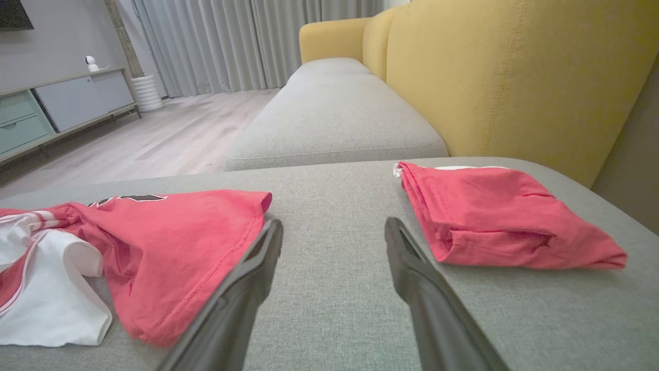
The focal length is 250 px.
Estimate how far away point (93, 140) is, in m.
2.093
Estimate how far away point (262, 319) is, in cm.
19.2
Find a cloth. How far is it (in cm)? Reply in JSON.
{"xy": [55, 315], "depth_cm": 20.4}
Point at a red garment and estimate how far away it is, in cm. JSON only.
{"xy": [495, 220], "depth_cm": 20.8}
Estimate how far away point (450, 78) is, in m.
0.610
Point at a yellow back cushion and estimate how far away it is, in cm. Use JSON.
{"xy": [518, 71], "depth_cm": 43.8}
